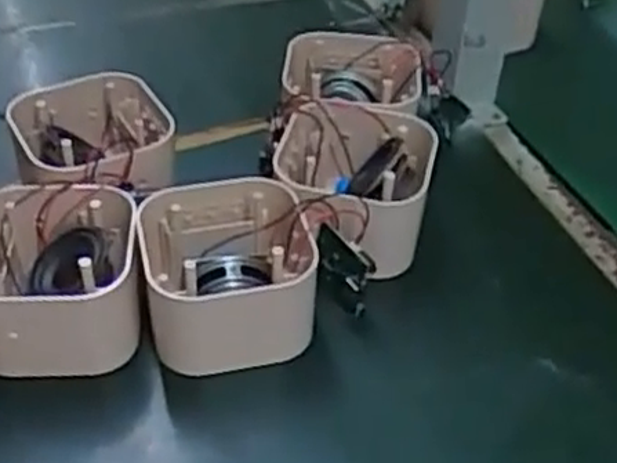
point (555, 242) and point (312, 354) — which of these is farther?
point (555, 242)

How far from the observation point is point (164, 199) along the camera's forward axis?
0.519 m

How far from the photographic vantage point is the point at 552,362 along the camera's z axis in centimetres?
50.6

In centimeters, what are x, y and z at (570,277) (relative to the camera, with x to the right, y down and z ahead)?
(15.5, 2.7, 56.2)

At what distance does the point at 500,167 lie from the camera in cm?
64.8

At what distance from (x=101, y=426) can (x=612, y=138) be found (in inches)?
19.38

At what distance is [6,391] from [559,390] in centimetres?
28.8

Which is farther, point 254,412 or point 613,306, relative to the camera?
point 613,306

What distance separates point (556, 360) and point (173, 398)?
8.08 inches

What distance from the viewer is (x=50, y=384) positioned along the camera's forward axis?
495mm

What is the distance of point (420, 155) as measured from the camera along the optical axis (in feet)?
1.841

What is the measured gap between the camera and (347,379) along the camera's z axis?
0.500m

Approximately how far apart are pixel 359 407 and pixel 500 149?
0.253 m

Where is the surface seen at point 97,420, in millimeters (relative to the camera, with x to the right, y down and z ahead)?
(-109, 97, 486)

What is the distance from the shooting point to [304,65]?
0.647 metres

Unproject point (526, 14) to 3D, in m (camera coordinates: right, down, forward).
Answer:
(0.172, -0.171, 0.750)

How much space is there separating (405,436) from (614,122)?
406 millimetres

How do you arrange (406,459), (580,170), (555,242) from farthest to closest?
(580,170) → (555,242) → (406,459)

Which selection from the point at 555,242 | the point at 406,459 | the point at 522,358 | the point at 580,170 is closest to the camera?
the point at 406,459

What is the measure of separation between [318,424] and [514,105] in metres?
0.399

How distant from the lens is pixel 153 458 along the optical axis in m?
0.468

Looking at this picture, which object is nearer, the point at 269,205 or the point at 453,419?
the point at 453,419

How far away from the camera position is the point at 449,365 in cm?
50.5
